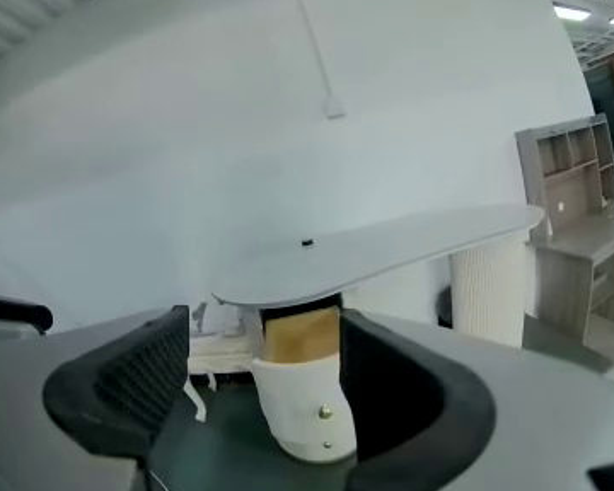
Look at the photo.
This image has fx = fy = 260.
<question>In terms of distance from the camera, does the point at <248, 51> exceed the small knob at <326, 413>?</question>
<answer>Yes.</answer>
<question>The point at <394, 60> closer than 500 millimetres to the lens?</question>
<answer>No.</answer>
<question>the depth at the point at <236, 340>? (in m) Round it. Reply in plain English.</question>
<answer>The point at <236, 340> appears at a camera distance of 1.12 metres.</answer>
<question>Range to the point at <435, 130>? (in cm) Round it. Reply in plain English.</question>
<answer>The depth of the point at <435, 130> is 120 centimetres.</answer>
